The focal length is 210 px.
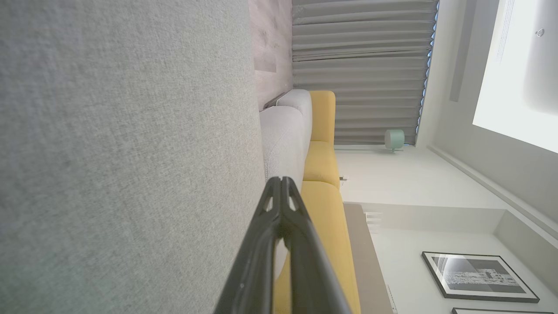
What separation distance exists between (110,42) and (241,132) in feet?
0.58

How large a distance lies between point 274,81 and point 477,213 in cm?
225.3

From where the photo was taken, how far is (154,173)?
13.8 cm

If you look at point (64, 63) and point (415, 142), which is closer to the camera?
point (64, 63)

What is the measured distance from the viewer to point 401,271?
1.58 m

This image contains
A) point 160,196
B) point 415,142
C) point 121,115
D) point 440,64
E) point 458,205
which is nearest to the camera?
point 121,115

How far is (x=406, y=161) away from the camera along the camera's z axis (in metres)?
2.91

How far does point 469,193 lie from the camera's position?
2.07 m

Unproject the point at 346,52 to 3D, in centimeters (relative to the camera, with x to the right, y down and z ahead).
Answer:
(101.9, -171.4, 318.9)

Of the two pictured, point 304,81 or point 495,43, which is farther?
point 304,81

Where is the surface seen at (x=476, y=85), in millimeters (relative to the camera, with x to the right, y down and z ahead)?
(2412, -989, 2501)

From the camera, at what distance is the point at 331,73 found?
3.33m

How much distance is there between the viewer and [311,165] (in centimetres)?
204.4

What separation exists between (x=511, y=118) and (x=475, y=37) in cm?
112.9

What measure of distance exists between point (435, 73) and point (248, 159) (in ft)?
12.60

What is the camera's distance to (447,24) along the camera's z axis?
278.5 cm

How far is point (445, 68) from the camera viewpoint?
2.98 m

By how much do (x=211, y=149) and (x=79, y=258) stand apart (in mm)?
126

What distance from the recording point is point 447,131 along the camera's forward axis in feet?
10.00

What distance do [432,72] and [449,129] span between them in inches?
34.09

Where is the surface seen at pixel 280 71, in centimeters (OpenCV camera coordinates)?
(2.0, -106.8, 239.7)

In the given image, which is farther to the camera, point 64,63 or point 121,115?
point 121,115

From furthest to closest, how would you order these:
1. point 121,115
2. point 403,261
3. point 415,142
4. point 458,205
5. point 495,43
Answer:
point 415,142 → point 495,43 → point 458,205 → point 403,261 → point 121,115
